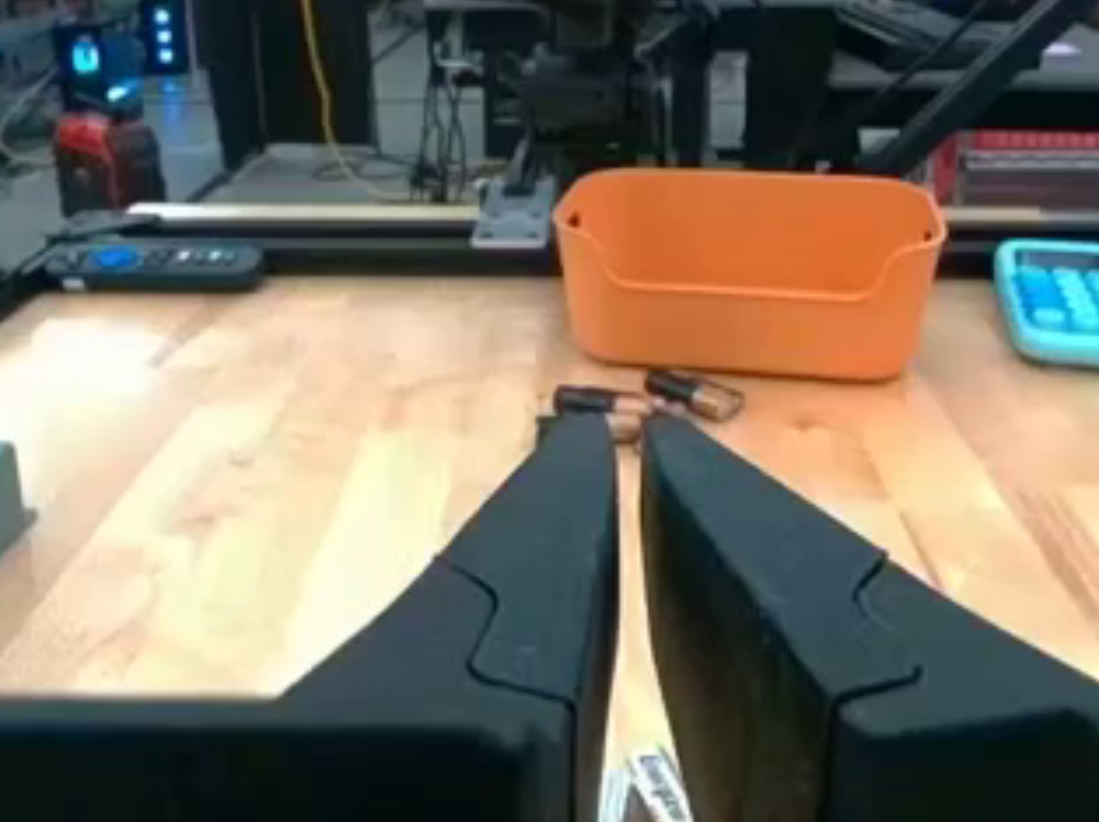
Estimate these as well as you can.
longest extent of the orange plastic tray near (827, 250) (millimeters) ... 187
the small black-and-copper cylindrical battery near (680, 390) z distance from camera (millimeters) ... 578
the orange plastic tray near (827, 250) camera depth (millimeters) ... 644
